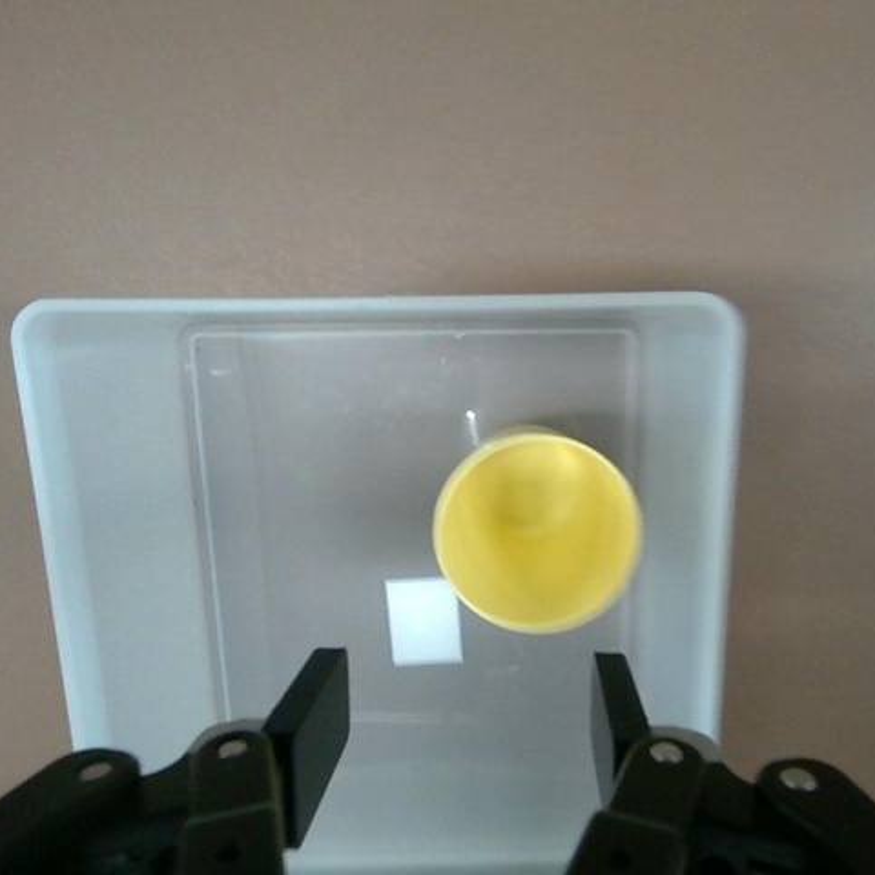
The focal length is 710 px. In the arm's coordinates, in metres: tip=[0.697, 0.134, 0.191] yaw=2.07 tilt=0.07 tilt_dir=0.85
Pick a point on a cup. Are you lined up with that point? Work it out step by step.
Cup: at (536, 529)
Where the gripper would land: (482, 536)
Offset right in the image ≈ 0.027 m
Offset up in the image ≈ -0.008 m
Image right, in the arm's axes = (cos(yaw), sin(yaw)) = (cos(2.07), sin(2.07)) = (-0.479, 0.878)
Image up, in the arm's axes = (-sin(yaw), cos(yaw)) = (-0.878, -0.479)
Move = offset right × image right + offset up × image up = 0.027 × (-0.479, 0.878) + (-0.008) × (-0.878, -0.479) = (-0.006, 0.028) m
New position = tip + move = (0.697, 0.134) + (-0.006, 0.028) = (0.691, 0.162) m
Length of the move = √((-0.006)² + 0.028²) = 0.029 m
Lined up (within 0.02 m)? 0.029 ≥ 0.02, so no
